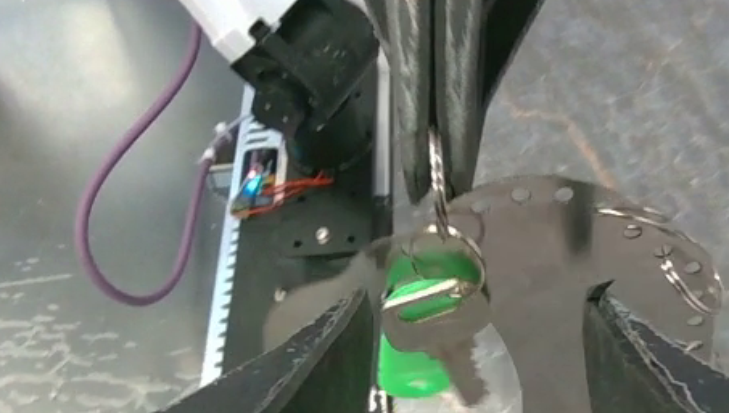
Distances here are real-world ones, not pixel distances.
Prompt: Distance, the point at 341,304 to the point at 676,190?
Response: Looks like 42.9 cm.

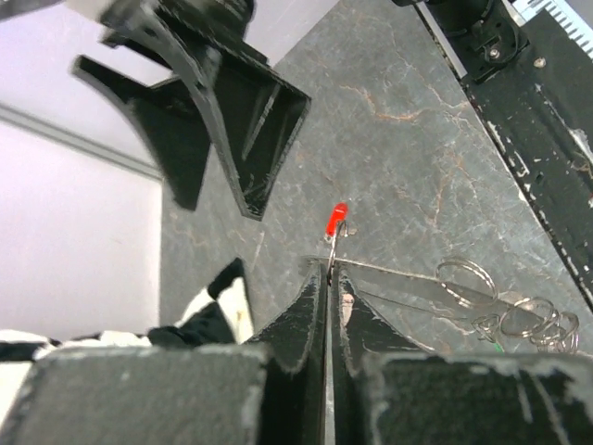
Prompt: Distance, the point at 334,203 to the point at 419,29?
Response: Looks like 27.3 cm.

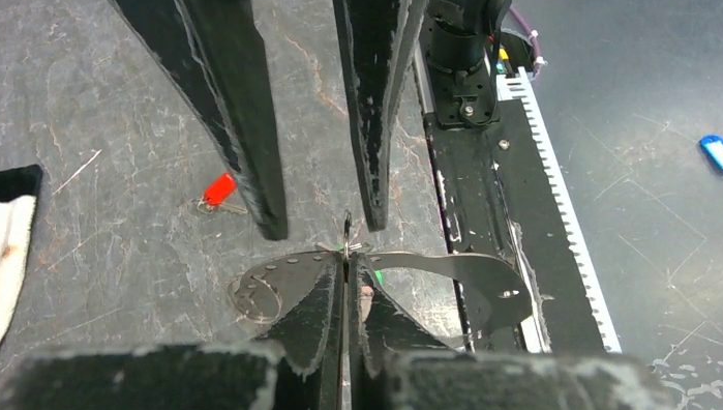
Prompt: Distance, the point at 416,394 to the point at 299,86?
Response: Looks like 53.5 cm.

